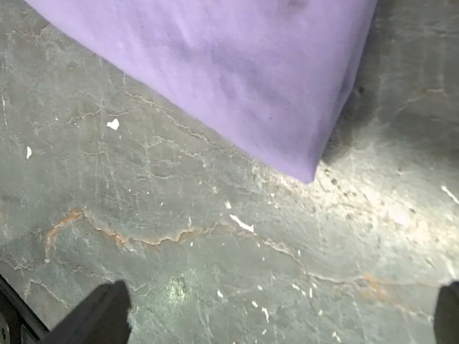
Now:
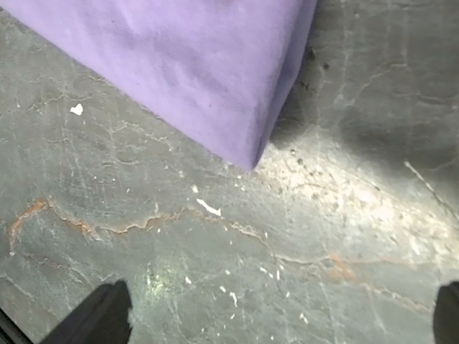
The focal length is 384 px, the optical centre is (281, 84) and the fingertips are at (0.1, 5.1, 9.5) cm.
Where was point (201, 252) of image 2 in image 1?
[233, 267]
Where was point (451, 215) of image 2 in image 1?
out of view
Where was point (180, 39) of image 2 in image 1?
[238, 52]
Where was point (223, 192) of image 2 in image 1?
[256, 209]
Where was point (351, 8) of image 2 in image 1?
[386, 34]
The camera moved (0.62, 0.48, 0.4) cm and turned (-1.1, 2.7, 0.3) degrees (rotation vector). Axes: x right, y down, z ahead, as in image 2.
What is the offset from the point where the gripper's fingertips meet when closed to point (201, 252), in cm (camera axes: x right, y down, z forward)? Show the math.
Same point in image 1: (233, 267)
Lens distortion: small
Without the rotation = (233, 267) rotated by (1.1, -2.7, -0.3) degrees = (216, 260)
Disparity in x = 216 − 201 = 15 px
Pixels from centre = 216 − 281 = -65 px
Depth = (focal length × move right − pixels from centre × move ahead) / disparity = (384 × 0.62 − (-65) × 0.4) / 15 = (238.08 − (-26)) / 15 = 264.08 / 15 = 17.6 cm
Right of the camera ≈ -3.7 cm
Down from the camera ≈ 7.2 cm
Offset = (right, down, depth) − fingertips = (-3.7, 7.2, 17.6) − (0.1, 5.1, 9.5) = (-3.8, 2.1, 8.1) cm
Between the fingers? no
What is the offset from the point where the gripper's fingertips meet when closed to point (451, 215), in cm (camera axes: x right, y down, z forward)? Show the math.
Same point in image 1: out of view, so can't triangulate
Depth by eye ≈ 11.5 cm
Right of the camera ≈ 5.1 cm
Down from the camera ≈ 3.7 cm
Offset = (right, down, depth) − fingertips = (5.1, 3.7, 11.5) − (0.1, 5.1, 9.5) = (5.0, -1.4, 2.0) cm
Between the fingers? no
